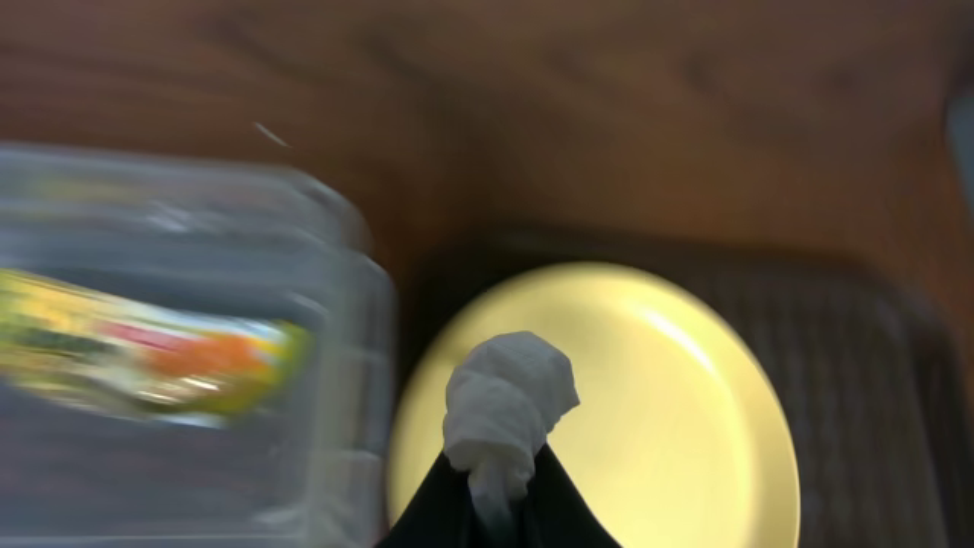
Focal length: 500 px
1. Work out how far left or right the plate at pixel (671, 443) is from the claw. I need it in m. Roughly is fine.
Right: 0.09 metres
2. tcp to the plate at pixel (671, 443) along the approach axis, how far
I need it in m. Roughly is fine.
~0.11 metres
